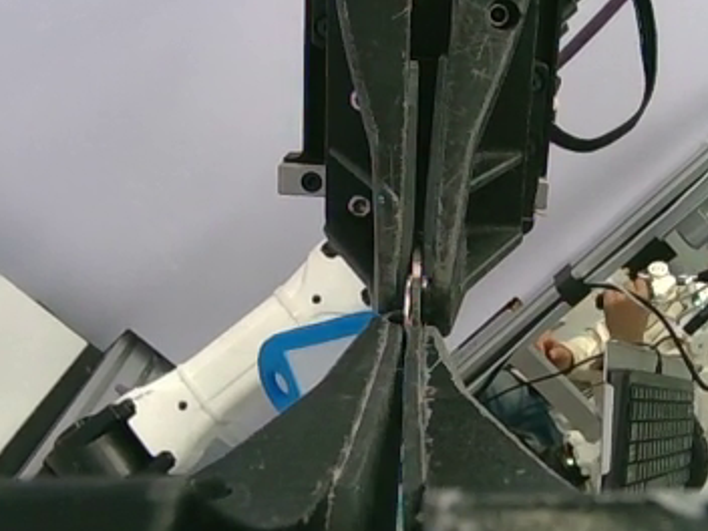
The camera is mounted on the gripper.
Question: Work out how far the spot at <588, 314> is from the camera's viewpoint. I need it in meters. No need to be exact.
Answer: 0.86m.

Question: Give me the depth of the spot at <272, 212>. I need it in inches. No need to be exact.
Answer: 33in.

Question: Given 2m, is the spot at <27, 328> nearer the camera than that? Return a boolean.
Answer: True

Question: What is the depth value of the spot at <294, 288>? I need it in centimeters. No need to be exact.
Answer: 60cm.

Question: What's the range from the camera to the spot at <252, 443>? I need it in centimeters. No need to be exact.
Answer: 9cm.

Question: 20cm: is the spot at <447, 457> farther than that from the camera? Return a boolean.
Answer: False

